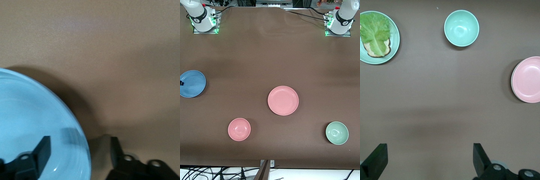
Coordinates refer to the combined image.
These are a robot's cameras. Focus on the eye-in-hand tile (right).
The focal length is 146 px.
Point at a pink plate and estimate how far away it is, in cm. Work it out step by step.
Location: (534, 79)
Edge pixels: (533, 56), (533, 103)
Apparent size = 103 - 56 = 47 px
True size ≈ 19.9 cm
Depth = focal length * true size / apparent size = 146 * 19.9 / 47 = 61.8 cm
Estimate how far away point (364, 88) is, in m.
0.60
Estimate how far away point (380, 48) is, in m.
0.56
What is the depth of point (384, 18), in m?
0.56
